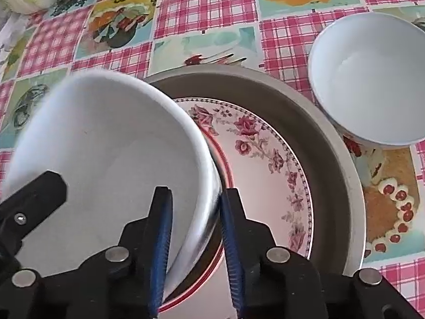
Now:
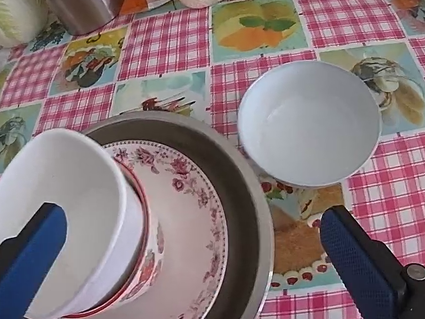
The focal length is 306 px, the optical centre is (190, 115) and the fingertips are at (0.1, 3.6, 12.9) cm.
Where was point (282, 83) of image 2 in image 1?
[349, 35]
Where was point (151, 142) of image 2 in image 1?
[209, 99]
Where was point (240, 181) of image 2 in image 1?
[320, 139]
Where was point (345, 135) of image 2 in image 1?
[419, 92]
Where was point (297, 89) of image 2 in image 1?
[365, 42]
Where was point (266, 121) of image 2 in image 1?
[335, 75]
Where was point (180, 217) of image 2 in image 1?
[246, 186]
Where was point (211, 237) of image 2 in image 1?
[288, 207]
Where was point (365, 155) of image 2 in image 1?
out of view
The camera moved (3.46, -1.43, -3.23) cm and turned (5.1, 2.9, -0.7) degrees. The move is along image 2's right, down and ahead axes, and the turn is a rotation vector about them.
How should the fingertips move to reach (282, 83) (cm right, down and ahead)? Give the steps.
Match in image 1: (349, 35)
Lens distortion: too large to triangulate
Depth ≈ 25.9 cm
Right of the camera ≈ 8.1 cm
Down from the camera ≈ -2.8 cm
From the fingertips = (right, down, depth) - fingertips = (8.1, -2.8, 25.9) - (0.1, 3.6, 12.9) = (8.0, -6.4, 13.0) cm
Between the fingers? no
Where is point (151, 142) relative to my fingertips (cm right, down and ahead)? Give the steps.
Match in image 1: (209, 99)
Lens distortion: small
Without the rotation = (209, 99) rotated by (-5.1, -2.9, 0.7) degrees = (193, 126)
Shift in x = 193 - 151 = 42 px
Pixels from centre = 193 - 190 = 3 px
Depth = (focal length · move right - pixels from centre · move ahead) / shift = (306 · 3.46 - 3 · (-3.23)) / 42 = (1058.76 - (-9.69)) / 42 = 1068.45 / 42 = 25.4 cm
Right of the camera = (x - centre x) · depth / focal length = (151 - 190) · 25.4 / 306 = -3.2 cm
Down from the camera = (y - centre y) · depth / focal length = (142 - 115) · 25.4 / 306 = 2.2 cm
From the fingertips = (right, down, depth) - fingertips = (-3.2, 2.2, 25.4) - (0.1, 3.6, 12.9) = (-3.3, -1.4, 12.5) cm
Between the fingers? no
